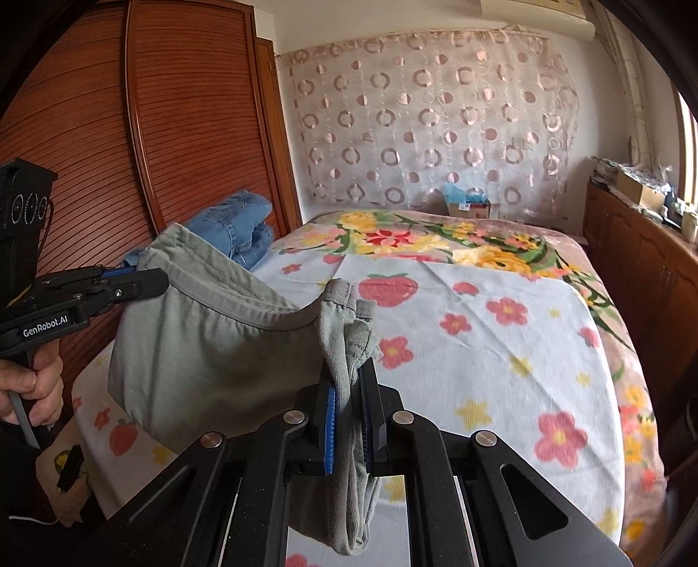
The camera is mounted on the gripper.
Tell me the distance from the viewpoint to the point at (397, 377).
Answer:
23.4 cm
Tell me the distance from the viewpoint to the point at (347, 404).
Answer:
9.4 cm
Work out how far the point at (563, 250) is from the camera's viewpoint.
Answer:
92.8 cm
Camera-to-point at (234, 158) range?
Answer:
99.8 cm
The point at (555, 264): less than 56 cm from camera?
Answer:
no
